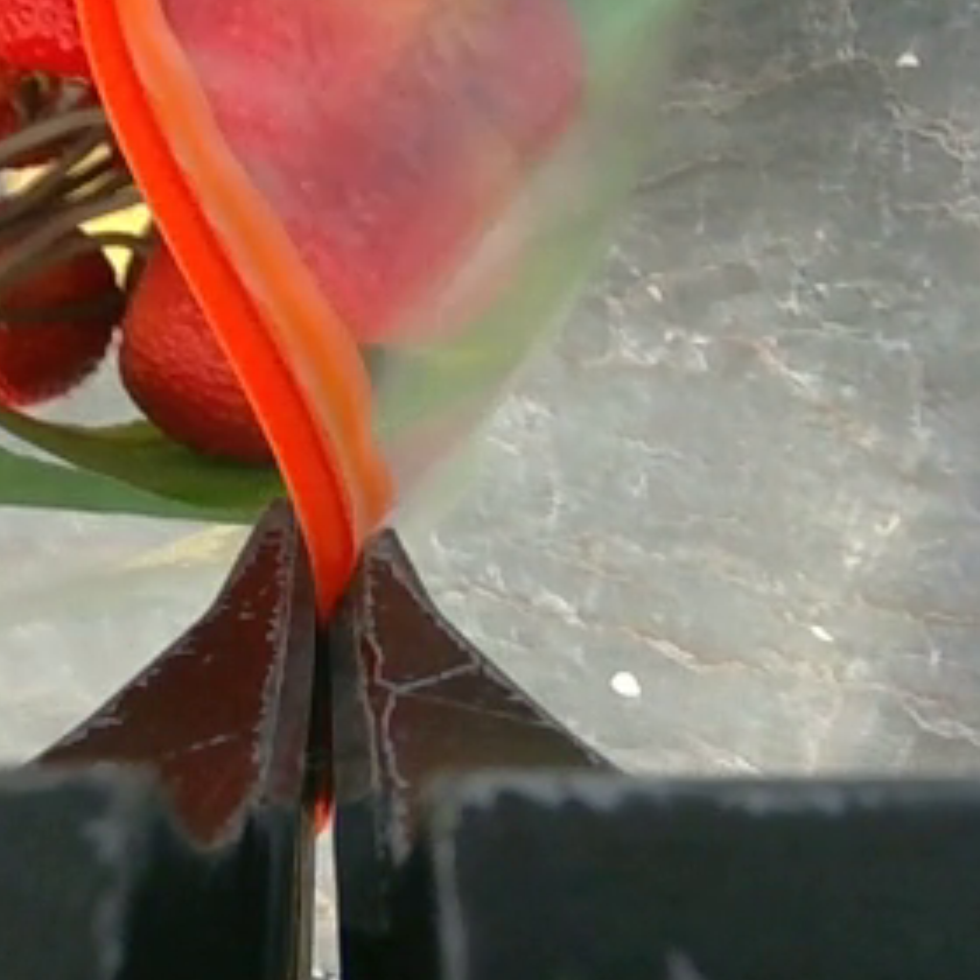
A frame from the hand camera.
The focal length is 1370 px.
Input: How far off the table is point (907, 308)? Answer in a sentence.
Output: Measured up from the table, point (907, 308) is at 0.0 centimetres.
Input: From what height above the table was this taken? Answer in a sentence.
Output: The camera is 33.1 centimetres above the table.
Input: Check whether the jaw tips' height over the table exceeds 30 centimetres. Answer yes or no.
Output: No
